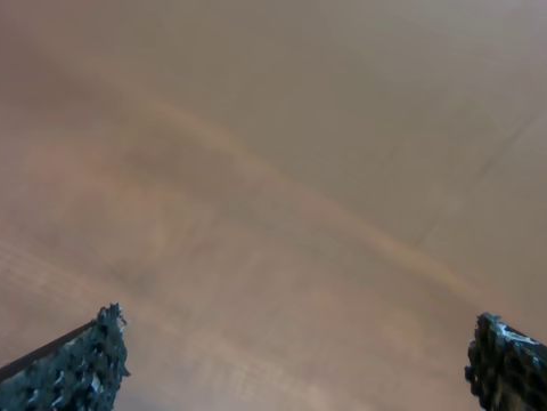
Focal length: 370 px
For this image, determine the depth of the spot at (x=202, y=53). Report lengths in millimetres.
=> About 580 mm
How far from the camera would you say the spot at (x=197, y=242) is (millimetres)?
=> About 395 mm
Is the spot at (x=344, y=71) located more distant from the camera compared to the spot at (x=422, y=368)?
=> Yes
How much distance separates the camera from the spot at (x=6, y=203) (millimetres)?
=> About 318 mm
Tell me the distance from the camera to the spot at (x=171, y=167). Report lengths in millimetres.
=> About 478 mm
